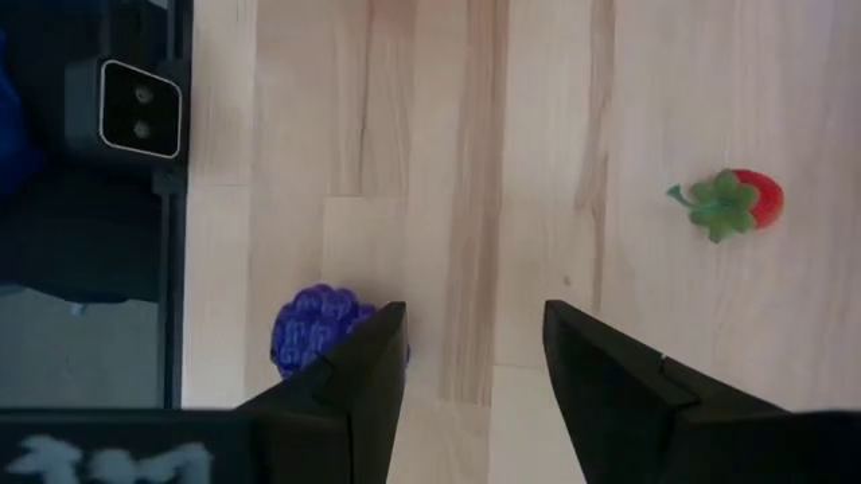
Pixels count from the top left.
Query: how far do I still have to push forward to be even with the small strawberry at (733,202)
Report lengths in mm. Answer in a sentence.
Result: In the gripper's forward direction, the gap from the tips to the small strawberry at (733,202) measures 66 millimeters.
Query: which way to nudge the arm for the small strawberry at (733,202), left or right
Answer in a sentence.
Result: To reach the small strawberry at (733,202), the hand has to go right.
